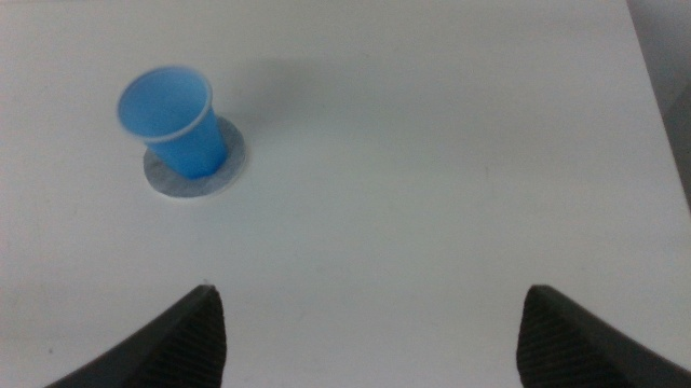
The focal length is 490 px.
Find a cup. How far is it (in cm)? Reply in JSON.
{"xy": [166, 114], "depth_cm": 39.0}
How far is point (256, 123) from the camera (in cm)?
45.0
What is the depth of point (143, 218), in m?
0.41
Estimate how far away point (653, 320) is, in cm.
33.3
